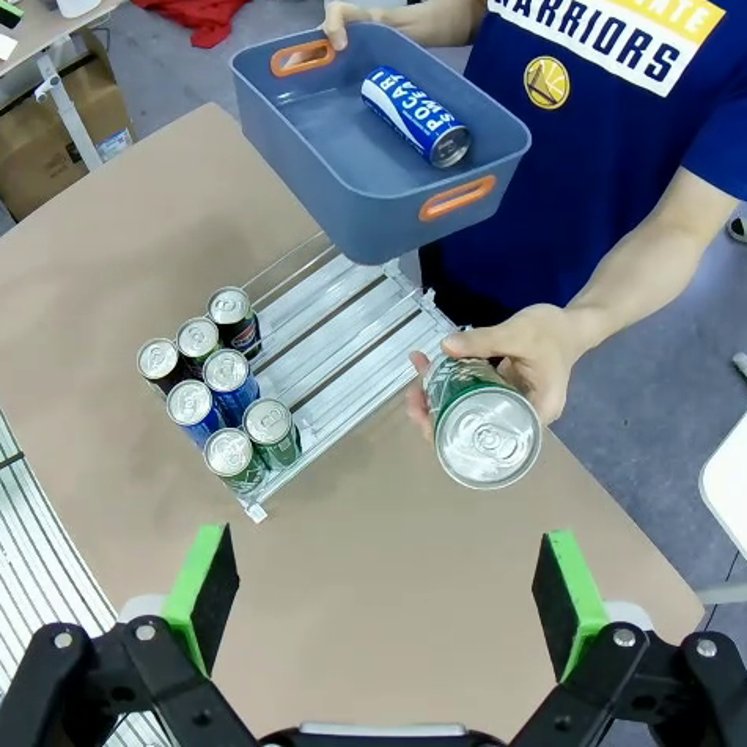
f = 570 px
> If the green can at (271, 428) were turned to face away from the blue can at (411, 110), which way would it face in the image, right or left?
left
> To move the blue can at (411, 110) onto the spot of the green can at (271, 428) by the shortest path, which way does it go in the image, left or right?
left
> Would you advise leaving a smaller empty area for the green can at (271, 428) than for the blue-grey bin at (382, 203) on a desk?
yes
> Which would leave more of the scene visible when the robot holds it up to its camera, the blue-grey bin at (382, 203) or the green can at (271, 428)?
the green can
